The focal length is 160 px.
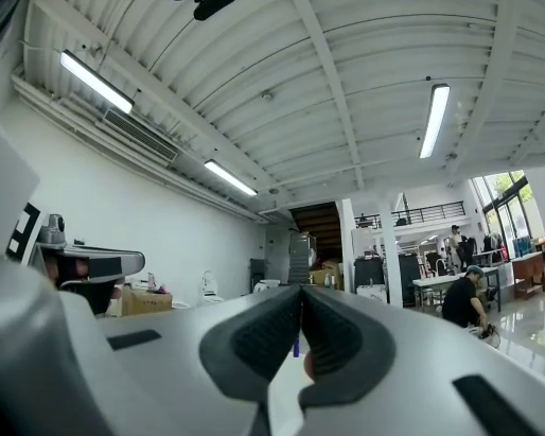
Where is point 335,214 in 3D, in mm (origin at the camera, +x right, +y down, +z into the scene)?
(1653, -73, 3981)

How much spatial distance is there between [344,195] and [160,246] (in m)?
3.802

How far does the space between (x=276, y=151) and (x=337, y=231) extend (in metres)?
2.936

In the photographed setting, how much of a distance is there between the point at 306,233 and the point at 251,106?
113.02 inches

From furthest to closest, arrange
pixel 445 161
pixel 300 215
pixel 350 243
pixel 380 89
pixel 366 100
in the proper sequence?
pixel 300 215
pixel 350 243
pixel 445 161
pixel 366 100
pixel 380 89

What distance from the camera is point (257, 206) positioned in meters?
4.510

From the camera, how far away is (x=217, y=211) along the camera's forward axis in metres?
3.970

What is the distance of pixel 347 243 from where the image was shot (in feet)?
10.728

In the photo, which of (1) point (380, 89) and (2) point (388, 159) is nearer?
(1) point (380, 89)

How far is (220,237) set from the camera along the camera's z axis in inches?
154.75

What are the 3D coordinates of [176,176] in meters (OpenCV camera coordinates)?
(-1.773, -0.723, 2.745)

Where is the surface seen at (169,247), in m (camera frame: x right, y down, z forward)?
(-1.985, 0.573, 2.889)

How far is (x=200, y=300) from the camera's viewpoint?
3.100 metres

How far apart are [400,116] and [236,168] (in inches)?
109.86

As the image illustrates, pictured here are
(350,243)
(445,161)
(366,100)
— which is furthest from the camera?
(350,243)

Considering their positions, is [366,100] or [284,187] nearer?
[366,100]

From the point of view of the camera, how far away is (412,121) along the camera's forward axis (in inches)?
55.27

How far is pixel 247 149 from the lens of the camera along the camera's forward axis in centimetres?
246.4

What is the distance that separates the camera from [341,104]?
1345 mm

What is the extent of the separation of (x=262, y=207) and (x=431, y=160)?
162.47 inches

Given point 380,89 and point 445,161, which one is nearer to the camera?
point 380,89

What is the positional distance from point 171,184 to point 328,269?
3.443 meters

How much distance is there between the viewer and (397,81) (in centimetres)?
101.5
